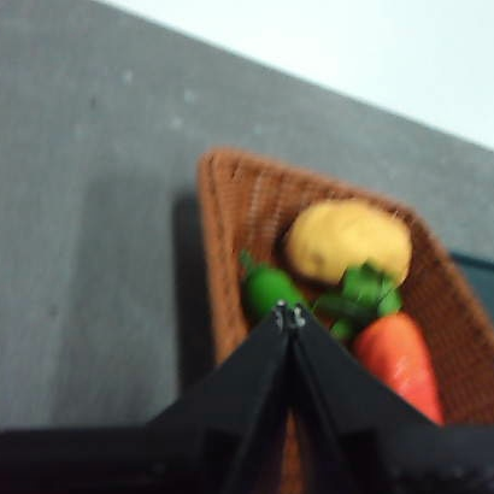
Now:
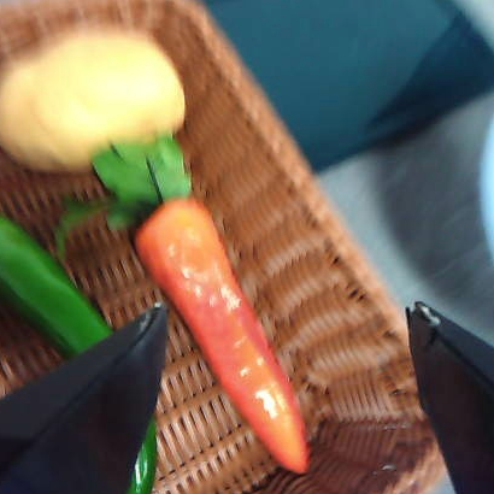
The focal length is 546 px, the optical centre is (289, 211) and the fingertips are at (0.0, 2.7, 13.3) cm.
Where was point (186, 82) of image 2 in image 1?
[411, 262]
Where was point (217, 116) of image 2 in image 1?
[426, 290]
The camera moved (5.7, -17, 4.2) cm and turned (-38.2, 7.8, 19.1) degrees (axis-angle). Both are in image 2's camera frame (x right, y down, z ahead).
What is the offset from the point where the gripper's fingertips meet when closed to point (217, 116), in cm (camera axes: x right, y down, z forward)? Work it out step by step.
Same point in image 1: (426, 290)
Lens distortion: small
Corrected for the turn = (426, 290) rotated by (38.2, -7.8, -19.1) degrees = (316, -141)
Parallax in y = -141 - 116 = -257 px
Pixels from centre = -141 - 211 = -352 px
Depth = (focal length × move down - pixels from centre × move ahead) / parallax = (546 × (-17) - (-352) × 4.2) / (-257) = (-9282 - (-1478.4)) / (-257) = -7803.6 / (-257) = 30.4 cm
Right of the camera = (x - centre x) × depth / focal length = (217 - 289) × 30.4 / 546 = -4.0 cm
Down from the camera = (y - centre y) × depth / focal length = (116 - 211) × 30.4 / 546 = -5.3 cm
Offset = (right, down, depth) - fingertips = (-4.0, -5.3, 30.4) - (0.0, 2.7, 13.3) = (-4.0, -8.0, 17.1) cm
Between the fingers? no
